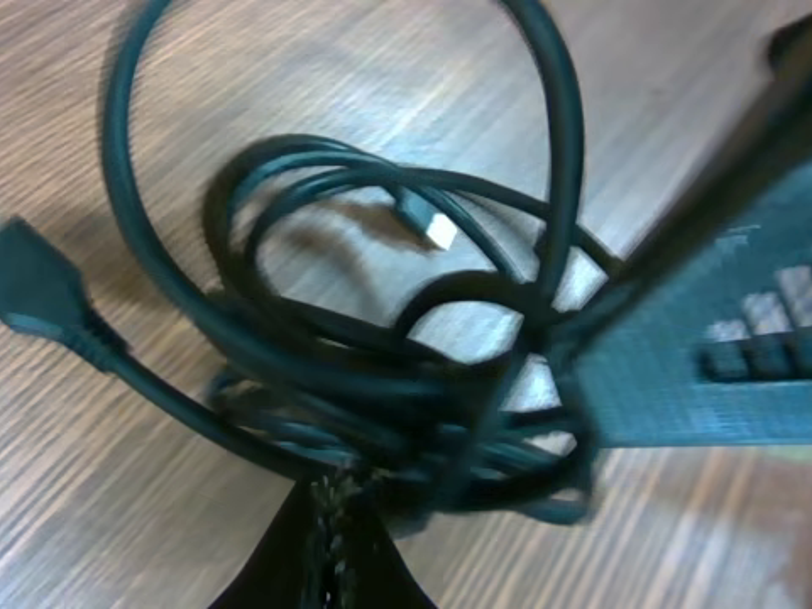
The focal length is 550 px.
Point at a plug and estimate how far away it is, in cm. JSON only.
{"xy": [14, 271], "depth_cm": 12.1}
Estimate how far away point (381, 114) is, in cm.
22.8
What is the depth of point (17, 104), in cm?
17.0
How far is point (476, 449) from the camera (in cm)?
11.0
